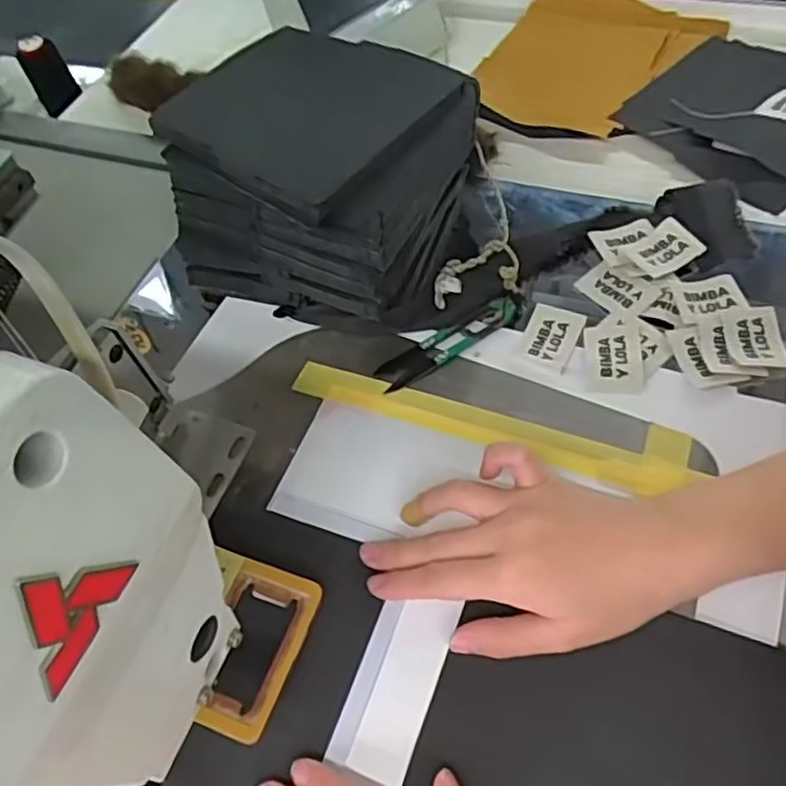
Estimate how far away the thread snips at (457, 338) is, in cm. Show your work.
Edges: (385, 381), (524, 298)
Actual size ≈ 10.6 cm
Apparent size = √((524 − 385)² + (381 − 298)²) = 162 px
Focal length ≈ 690 px
Distance = focal length × actual size / apparent size = 690 × 10.6 / 162 = 45.1 cm
